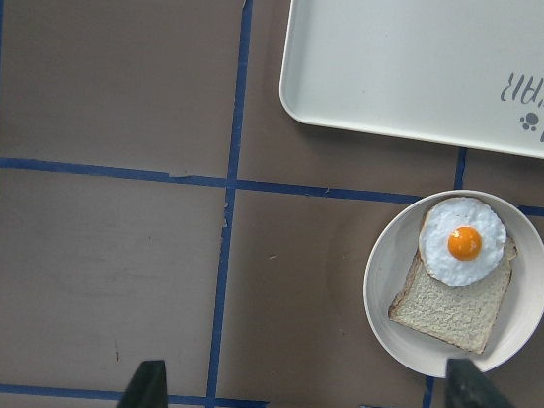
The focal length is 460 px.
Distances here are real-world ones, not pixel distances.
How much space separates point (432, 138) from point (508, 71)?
0.349 feet

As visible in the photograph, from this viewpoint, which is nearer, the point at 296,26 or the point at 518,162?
the point at 296,26

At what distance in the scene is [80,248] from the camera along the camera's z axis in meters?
0.467

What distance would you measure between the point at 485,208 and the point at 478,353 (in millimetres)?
154

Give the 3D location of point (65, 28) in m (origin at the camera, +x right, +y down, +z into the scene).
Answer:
(-0.202, -0.172, 0.445)

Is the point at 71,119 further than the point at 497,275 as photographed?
No

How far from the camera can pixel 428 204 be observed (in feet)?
1.531

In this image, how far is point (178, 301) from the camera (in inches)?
18.89

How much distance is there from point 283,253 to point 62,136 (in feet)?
0.830

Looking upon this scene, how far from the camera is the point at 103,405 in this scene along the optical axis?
48.5 cm

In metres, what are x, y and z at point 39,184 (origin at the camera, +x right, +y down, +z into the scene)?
(-0.233, -0.020, 0.458)

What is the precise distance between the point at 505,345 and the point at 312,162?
284 mm

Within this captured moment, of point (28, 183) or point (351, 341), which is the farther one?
point (351, 341)

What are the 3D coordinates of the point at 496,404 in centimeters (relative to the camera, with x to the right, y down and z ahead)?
(5.7, 5.1, 11.6)

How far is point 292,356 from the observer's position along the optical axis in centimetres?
49.4

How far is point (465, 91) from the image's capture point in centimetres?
47.8

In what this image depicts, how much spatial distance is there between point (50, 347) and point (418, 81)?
18.53 inches

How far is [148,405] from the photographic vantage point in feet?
0.406

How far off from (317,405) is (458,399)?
400 mm

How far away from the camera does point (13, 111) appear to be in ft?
1.474

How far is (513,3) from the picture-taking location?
1.554 feet
